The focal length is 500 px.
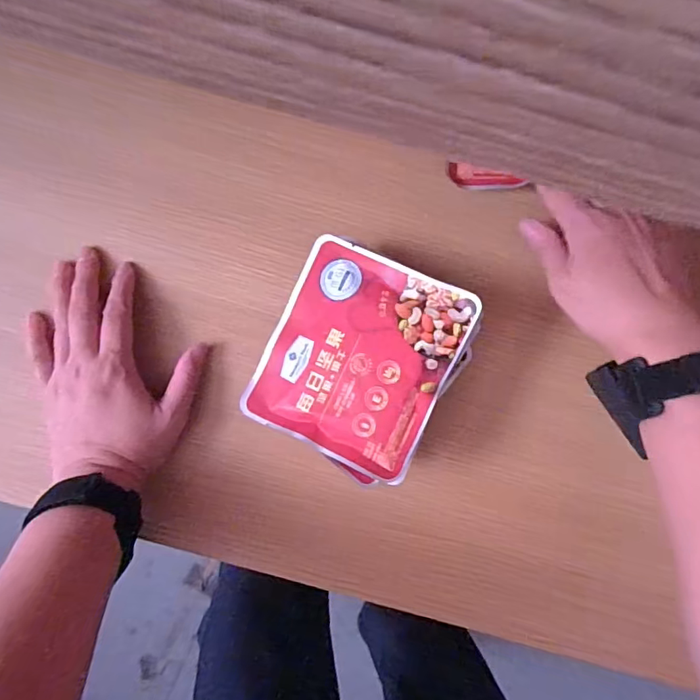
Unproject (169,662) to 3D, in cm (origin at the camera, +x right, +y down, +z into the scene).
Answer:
(-40.6, 70.7, 112.9)

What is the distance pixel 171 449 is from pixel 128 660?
996 millimetres

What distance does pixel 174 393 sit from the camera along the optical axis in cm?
35.9

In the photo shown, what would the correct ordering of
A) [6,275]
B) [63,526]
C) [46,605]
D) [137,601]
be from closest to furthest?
[46,605]
[63,526]
[6,275]
[137,601]

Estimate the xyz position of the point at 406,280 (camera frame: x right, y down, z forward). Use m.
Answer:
(0.037, -0.044, 0.322)

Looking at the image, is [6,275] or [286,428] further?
[6,275]

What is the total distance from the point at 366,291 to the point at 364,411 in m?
0.08

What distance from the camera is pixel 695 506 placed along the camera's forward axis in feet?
0.85

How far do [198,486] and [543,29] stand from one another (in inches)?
18.92

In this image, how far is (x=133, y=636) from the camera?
3.544 ft

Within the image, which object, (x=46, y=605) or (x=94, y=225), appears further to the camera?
(x=94, y=225)

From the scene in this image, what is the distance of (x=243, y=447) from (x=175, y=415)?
0.188ft

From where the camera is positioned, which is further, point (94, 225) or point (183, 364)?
point (94, 225)

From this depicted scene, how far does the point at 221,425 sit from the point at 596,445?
28.1cm

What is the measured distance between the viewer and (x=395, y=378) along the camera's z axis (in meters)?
0.31

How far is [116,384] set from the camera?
0.34m

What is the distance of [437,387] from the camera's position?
0.31 m

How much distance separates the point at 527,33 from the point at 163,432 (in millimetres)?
462

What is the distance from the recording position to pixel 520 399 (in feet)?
1.25

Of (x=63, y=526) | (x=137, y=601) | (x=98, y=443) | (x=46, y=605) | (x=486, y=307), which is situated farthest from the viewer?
(x=137, y=601)

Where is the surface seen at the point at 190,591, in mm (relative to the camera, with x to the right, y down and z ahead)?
(-367, 562, 1160)

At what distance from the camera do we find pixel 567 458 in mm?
374

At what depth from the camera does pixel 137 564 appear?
106.0 centimetres
